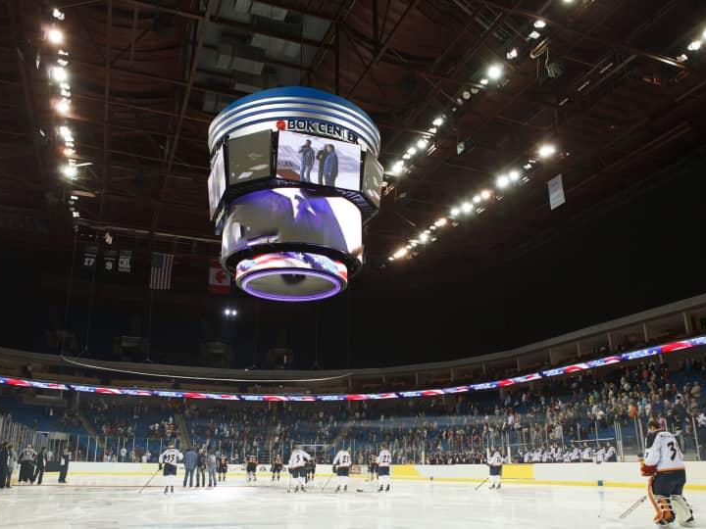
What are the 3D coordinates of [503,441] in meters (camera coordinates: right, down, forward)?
(6.51, 7.66, 26.10)

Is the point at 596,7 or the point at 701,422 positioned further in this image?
the point at 701,422

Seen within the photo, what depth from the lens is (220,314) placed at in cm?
3724

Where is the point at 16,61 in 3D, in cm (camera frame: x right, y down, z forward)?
(-888, -537, 1551)

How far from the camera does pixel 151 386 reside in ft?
117

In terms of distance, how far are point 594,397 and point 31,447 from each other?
925 inches

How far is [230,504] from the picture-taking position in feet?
41.1

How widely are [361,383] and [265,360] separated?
21.2 feet

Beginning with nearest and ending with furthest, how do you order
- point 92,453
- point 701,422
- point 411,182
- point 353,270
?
point 353,270 → point 701,422 → point 411,182 → point 92,453

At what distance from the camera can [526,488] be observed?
20.2 m

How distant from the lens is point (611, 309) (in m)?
24.8

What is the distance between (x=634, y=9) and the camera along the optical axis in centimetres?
1458

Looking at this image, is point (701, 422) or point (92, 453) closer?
point (701, 422)

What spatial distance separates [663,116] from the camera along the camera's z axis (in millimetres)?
18509

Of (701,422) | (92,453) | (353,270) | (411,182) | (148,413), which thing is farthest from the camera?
(148,413)

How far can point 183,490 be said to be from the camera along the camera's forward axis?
1989 cm

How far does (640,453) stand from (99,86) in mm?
19925

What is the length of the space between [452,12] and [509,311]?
18.8m

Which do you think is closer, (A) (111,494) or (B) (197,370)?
(A) (111,494)

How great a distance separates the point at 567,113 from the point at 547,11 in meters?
4.32

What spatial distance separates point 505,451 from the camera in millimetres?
26004

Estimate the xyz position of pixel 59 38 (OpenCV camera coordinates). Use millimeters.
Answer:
(-6751, -5195, 13547)

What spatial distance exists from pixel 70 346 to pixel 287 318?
41.9 ft
